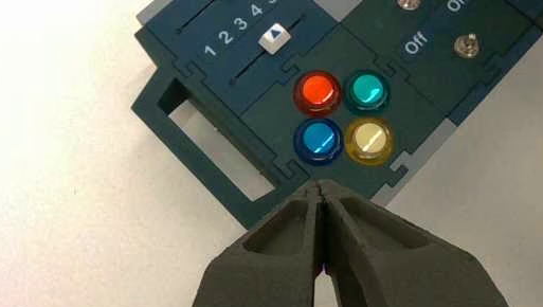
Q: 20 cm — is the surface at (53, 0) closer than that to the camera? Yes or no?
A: No
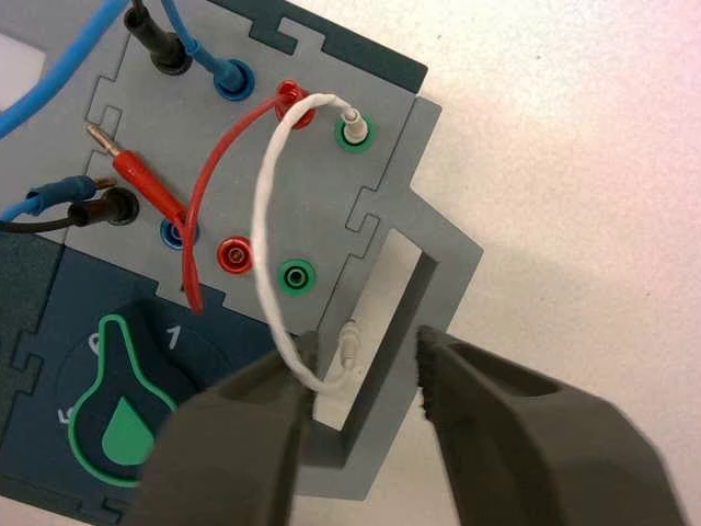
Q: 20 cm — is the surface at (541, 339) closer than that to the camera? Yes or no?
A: No
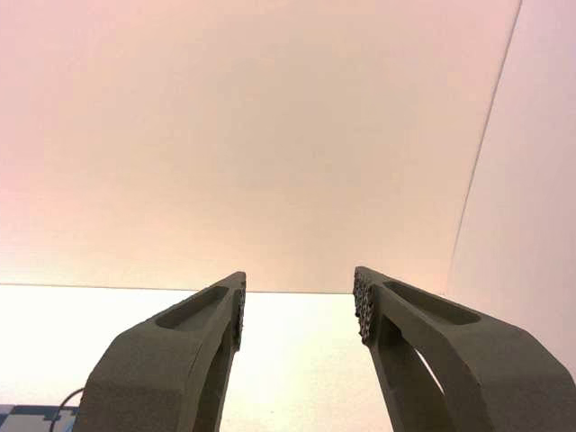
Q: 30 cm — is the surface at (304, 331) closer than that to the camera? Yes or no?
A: No
